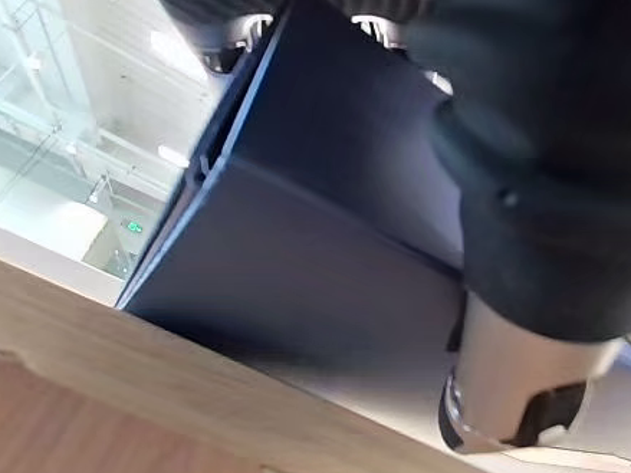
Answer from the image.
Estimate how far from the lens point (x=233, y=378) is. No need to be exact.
12 centimeters
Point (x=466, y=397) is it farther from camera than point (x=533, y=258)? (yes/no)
yes
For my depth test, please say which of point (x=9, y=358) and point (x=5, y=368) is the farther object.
point (x=5, y=368)
